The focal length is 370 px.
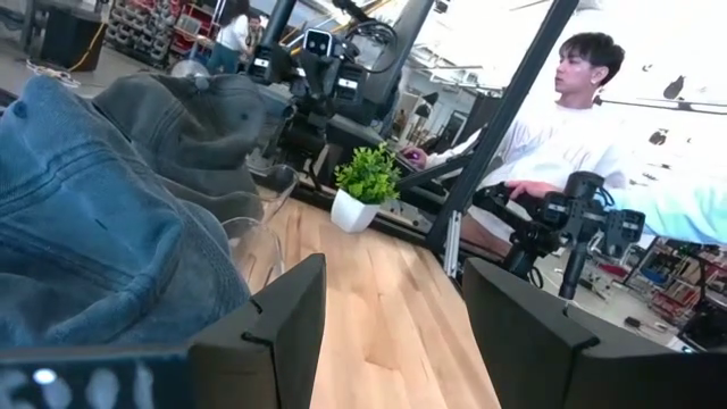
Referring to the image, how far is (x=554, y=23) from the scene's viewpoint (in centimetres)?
60.0

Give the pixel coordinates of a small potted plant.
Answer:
(366, 181)

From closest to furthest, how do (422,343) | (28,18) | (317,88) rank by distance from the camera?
(422,343) → (317,88) → (28,18)

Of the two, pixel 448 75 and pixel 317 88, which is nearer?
pixel 317 88

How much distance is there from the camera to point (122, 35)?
11.184ft

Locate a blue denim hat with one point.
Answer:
(102,239)

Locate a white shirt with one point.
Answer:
(546, 135)

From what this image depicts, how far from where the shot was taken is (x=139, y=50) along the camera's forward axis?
3509 mm

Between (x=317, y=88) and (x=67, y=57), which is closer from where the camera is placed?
(x=317, y=88)

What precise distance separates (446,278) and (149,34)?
4060 millimetres

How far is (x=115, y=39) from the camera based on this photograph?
3.40 meters

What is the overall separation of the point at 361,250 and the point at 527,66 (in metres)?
0.43

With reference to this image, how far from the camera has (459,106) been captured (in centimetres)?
365.0

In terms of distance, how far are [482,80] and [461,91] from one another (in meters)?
0.23

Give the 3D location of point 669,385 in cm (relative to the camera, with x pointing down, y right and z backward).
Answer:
(2.2, 3.7, -4.4)

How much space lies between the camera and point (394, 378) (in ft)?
1.07

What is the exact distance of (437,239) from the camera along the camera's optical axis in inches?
27.19

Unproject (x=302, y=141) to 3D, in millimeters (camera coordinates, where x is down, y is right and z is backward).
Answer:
(-128, -124, -714)

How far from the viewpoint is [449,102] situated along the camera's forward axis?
3.65m

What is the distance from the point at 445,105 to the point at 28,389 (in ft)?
12.62

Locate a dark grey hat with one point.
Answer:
(193, 126)
